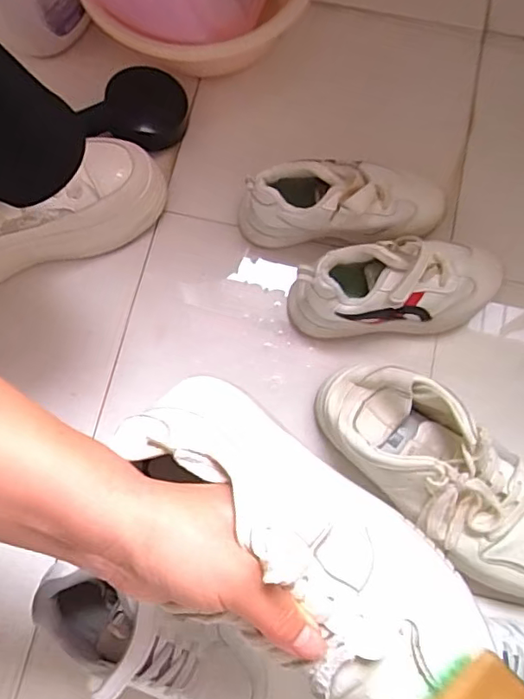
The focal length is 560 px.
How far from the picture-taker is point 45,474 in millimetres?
249

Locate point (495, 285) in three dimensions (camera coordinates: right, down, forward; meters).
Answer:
(0.213, -0.058, 0.508)

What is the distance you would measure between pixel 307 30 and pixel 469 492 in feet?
1.689

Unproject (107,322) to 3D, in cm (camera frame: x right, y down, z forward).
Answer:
(-14.8, -2.6, 53.5)

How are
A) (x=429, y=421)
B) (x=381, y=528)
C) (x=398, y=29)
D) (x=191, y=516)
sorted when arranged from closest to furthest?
(x=191, y=516) < (x=381, y=528) < (x=429, y=421) < (x=398, y=29)

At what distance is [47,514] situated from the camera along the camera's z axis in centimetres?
24.7

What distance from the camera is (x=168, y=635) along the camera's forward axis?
1.353 ft

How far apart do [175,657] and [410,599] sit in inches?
8.59

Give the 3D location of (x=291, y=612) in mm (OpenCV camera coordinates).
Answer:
(14, 121, 256)

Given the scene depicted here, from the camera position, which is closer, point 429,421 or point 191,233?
point 429,421

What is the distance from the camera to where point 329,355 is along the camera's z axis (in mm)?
514

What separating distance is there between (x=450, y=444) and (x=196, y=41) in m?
0.416

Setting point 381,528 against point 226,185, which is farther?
point 226,185

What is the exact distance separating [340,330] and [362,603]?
0.928ft

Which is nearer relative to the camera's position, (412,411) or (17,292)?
(412,411)

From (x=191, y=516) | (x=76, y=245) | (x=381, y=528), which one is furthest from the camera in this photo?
(x=76, y=245)

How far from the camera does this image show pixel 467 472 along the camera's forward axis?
0.421m

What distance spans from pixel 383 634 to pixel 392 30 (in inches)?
23.46

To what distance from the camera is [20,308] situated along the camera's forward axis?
0.526 m

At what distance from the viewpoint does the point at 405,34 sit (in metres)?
0.606

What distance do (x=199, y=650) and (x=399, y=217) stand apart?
1.325ft

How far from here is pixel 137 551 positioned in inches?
9.66

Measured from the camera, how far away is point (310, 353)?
0.517 m
